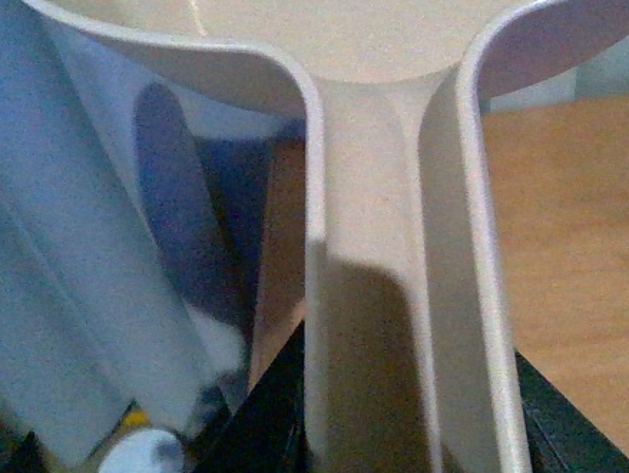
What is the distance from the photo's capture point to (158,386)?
731 mm

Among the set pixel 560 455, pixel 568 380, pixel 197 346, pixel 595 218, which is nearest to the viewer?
pixel 560 455

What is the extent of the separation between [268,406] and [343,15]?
141 mm

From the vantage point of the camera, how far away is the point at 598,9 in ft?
0.298

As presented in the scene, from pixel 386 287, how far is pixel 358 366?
1.6 cm

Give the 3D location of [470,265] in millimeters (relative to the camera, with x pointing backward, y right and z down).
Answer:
(-79, 22, 4)

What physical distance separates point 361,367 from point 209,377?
73.1 centimetres

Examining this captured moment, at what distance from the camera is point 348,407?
0.080 metres

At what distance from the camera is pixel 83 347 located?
0.770 m

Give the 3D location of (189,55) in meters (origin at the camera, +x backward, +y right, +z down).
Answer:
(-0.102, -0.022, -0.032)

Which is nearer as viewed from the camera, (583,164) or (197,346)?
(583,164)

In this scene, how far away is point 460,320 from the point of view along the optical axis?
8.2cm

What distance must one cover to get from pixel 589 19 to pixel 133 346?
663 millimetres

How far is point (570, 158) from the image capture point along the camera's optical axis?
21.70 inches

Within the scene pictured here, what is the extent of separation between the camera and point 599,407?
36.3 cm

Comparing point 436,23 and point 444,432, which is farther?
point 436,23

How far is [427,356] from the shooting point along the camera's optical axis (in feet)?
0.306

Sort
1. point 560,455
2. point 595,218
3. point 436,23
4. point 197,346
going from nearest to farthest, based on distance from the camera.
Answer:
1. point 560,455
2. point 436,23
3. point 595,218
4. point 197,346

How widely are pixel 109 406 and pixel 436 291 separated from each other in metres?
0.841

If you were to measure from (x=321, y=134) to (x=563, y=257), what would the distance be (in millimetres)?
428

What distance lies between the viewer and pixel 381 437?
0.277 ft

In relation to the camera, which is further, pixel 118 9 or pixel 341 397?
pixel 118 9

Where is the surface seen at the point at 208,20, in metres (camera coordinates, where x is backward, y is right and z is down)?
(-0.194, -0.036, -0.073)
